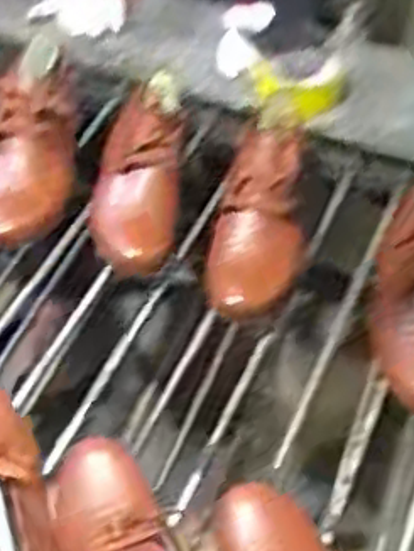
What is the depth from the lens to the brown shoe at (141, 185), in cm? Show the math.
Opposite edges: (157, 72), (146, 276)
Physical size across the line of sight ≈ 23.4 cm
Size in pixels = √((157 − 146)² + (276 − 72)²) = 204 px
Focal length ≈ 960 px
Depth = focal length × physical size ÷ size in pixels = 960 × 23.4 ÷ 204 = 110.1 cm
